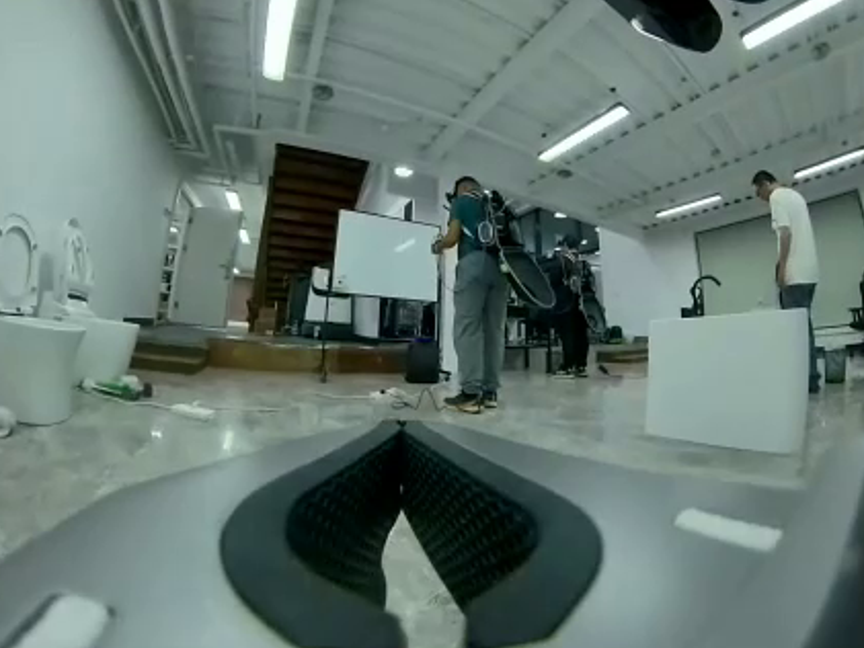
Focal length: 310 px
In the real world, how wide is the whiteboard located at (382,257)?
I'd estimate 1083 mm.
